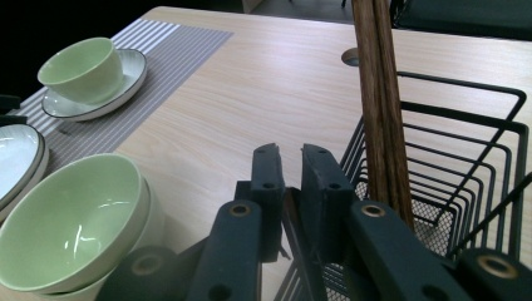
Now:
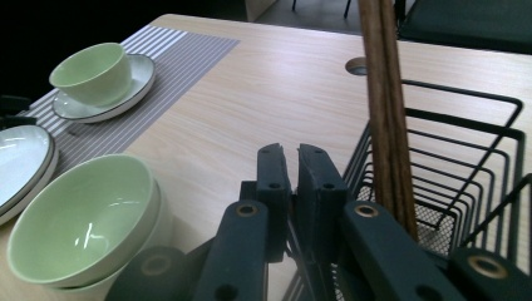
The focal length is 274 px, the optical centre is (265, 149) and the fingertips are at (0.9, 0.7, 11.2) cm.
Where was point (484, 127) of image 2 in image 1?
[485, 121]
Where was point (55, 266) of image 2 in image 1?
[45, 271]
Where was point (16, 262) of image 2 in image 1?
[4, 270]
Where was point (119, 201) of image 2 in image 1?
[109, 202]
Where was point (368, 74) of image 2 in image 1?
[361, 66]
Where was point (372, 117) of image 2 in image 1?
[365, 112]
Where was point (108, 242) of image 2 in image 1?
[100, 244]
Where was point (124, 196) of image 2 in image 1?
[114, 196]
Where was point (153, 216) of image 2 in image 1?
[143, 216]
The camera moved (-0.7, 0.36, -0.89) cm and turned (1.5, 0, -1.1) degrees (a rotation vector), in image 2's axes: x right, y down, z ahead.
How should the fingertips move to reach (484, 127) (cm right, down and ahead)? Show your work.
Same point in image 1: (485, 121)
Lens distortion: small
Corrected for the turn = (485, 121) rotated by (-1.5, 0, 1.1) degrees = (485, 132)
Disparity in y = 132 - 127 = 5 px, too small to triangulate
Depth ~ 15.7 cm
Right of the camera ~ 12.8 cm
Down from the camera ~ -1.3 cm
From the fingertips = (right, down, depth) - fingertips = (12.8, -1.3, 15.7) - (0.9, 0.7, 11.2) = (11.9, -2.0, 4.5) cm
Between the fingers? no
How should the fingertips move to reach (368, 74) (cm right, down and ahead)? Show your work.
Same point in image 1: (361, 66)
Lens distortion: small
Corrected for the turn = (361, 66) rotated by (-1.5, 0, 1.1) degrees = (362, 76)
Disparity in x = 362 - 368 = -6 px, too small to triangulate
Depth ~ 16.7 cm
Right of the camera = (x - centre x) * depth / focal length = (368 - 265) * 16.7 / 274 = 6.3 cm
Down from the camera = (y - centre y) * depth / focal length = (74 - 149) * 16.7 / 274 = -4.6 cm
From the fingertips = (right, down, depth) - fingertips = (6.3, -4.6, 16.7) - (0.9, 0.7, 11.2) = (5.4, -5.3, 5.5) cm
Between the fingers? no
